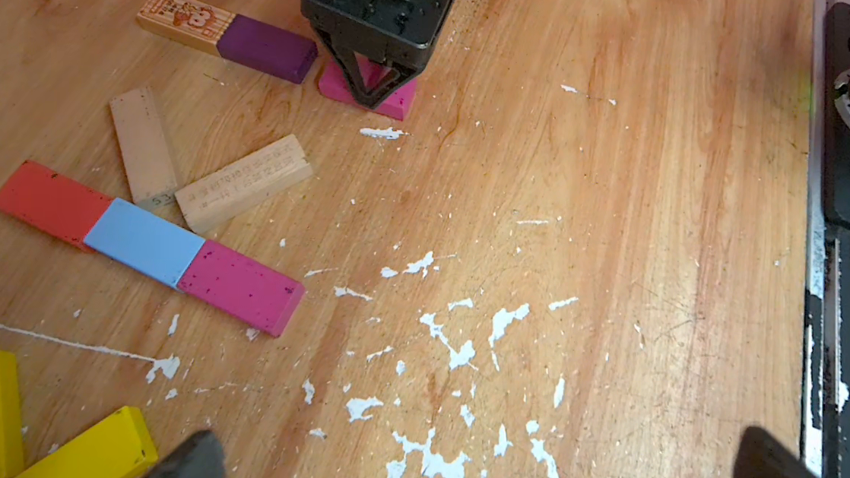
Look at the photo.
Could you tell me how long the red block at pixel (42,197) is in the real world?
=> About 0.060 m.
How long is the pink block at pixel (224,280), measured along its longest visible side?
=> About 0.064 m.
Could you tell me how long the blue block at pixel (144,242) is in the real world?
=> About 0.059 m.
